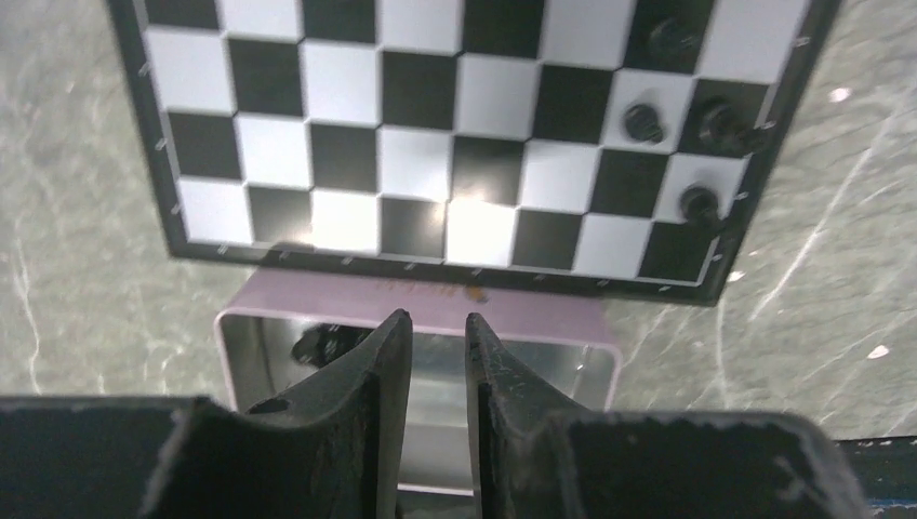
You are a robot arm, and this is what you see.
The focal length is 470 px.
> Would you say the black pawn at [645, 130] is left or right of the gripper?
right
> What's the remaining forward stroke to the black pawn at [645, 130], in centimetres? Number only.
8.6
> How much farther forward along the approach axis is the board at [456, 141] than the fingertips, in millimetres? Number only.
89
